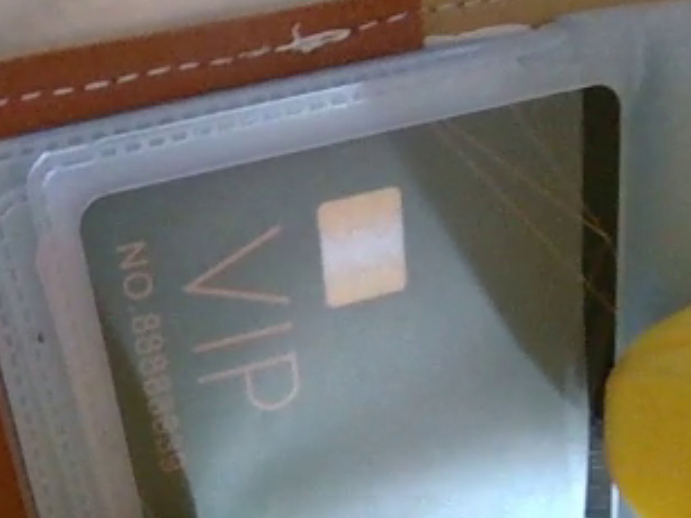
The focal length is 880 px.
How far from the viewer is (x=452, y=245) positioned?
9.4 cm

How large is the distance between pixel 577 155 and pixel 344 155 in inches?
1.07

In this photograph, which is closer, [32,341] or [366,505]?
[32,341]

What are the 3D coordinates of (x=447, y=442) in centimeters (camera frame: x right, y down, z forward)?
(1.1, 2.0, 10.1)

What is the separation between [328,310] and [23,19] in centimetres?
4.0

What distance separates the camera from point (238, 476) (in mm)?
91

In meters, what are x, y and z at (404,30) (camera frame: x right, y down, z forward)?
(0.005, -0.022, 0.087)

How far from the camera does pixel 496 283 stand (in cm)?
9.8

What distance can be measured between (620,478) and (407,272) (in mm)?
33

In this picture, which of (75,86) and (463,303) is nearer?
(75,86)

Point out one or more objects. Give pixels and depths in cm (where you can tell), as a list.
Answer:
- clear sleeve [10,357]
- credit card [387,380]: 9.5 cm

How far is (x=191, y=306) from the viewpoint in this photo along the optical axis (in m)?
0.083

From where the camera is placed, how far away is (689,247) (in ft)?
0.343

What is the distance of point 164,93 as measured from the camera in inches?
3.08

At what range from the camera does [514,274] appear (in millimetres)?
99

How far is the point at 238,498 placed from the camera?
0.092 metres
